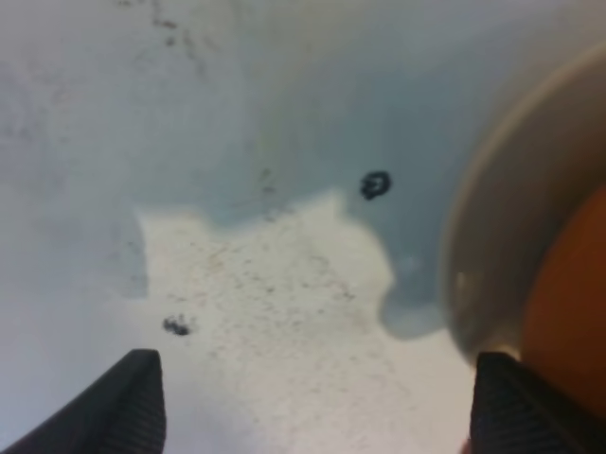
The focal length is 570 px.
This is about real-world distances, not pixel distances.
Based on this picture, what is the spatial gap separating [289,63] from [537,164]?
0.061 metres

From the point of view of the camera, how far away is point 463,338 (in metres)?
0.151

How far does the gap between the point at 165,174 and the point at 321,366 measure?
0.066 metres

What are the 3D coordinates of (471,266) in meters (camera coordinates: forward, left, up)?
(0.142, -0.042, -0.011)

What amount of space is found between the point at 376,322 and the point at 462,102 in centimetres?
5.9

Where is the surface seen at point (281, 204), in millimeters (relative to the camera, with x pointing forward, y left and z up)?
(134, 5, 4)

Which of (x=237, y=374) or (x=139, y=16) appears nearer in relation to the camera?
(x=139, y=16)

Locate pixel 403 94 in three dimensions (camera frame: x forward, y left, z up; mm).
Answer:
(124, -22, 28)

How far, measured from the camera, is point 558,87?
12.5cm

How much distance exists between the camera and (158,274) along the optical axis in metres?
0.140

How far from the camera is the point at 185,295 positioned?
143 millimetres

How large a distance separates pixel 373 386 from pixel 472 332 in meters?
0.031

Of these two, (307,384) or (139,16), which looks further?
(307,384)

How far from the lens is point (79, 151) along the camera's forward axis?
126 mm

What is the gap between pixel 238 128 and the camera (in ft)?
0.412

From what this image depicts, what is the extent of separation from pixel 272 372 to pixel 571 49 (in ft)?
0.345

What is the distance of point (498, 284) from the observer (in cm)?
14.4

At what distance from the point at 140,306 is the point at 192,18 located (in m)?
0.070

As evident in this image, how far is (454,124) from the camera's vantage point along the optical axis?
0.419 ft

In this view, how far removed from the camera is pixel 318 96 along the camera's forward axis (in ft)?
0.406
